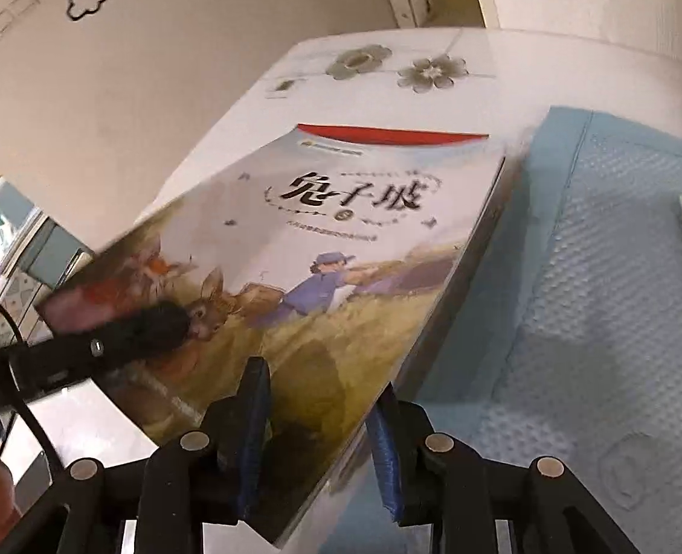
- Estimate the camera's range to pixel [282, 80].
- Around 0.455 meters.
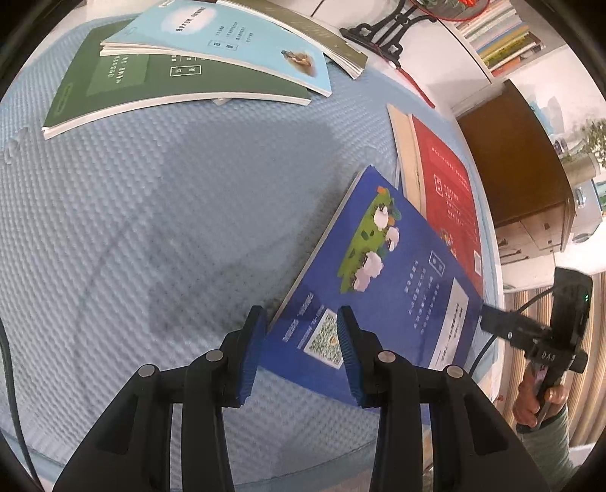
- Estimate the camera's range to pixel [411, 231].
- Around 0.175 meters.
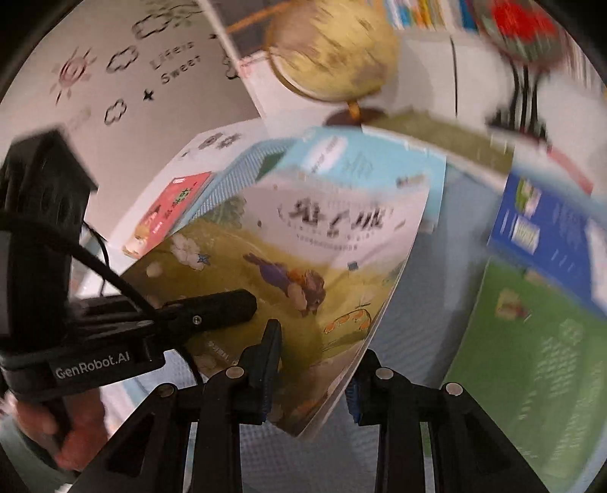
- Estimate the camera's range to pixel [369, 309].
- Around 0.125 meters.
